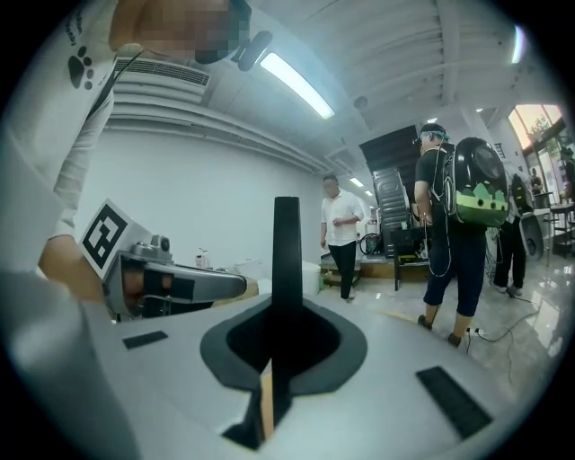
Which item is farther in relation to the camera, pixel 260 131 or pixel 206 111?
pixel 260 131

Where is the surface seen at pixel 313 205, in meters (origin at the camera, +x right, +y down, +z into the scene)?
(0.620, -0.565, 3.177)

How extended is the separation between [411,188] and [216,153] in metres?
4.339

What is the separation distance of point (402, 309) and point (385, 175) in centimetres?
218.2

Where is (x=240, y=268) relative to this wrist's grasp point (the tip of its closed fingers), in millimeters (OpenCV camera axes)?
(-556, 420, 1447)

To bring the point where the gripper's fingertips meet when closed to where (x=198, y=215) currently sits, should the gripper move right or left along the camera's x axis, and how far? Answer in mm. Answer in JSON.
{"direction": "left", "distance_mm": 1052}

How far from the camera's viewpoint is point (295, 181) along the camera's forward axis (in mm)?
2827

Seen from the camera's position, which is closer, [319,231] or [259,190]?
[259,190]

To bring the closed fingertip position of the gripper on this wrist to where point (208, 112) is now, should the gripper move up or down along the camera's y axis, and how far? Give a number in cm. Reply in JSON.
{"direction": "up", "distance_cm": 141.7}

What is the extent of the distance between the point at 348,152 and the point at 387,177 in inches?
47.84

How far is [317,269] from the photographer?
6.221 feet

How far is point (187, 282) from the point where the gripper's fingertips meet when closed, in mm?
88

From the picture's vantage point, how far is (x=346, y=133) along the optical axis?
2.239 meters

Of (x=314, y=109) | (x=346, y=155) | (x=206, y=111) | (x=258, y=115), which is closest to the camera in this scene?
(x=206, y=111)

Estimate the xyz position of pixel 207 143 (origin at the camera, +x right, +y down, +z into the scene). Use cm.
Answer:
(-113.4, -121.7, 157.7)

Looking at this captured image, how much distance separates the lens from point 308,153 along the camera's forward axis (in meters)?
2.460

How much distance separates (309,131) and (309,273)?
96.98 inches

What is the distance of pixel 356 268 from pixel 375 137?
251.9 cm

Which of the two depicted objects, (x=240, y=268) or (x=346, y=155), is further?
(x=346, y=155)

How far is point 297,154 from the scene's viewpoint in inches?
96.94

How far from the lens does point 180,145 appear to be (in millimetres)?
1313

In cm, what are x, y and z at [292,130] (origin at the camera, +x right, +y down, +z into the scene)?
(9.6, -176.3, 212.5)

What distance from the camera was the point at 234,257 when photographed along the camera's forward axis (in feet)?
5.520

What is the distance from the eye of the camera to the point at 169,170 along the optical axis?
4.040ft

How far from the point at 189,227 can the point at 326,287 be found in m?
2.205

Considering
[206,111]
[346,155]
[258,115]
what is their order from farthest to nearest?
[346,155], [258,115], [206,111]

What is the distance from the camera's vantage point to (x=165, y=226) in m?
1.183
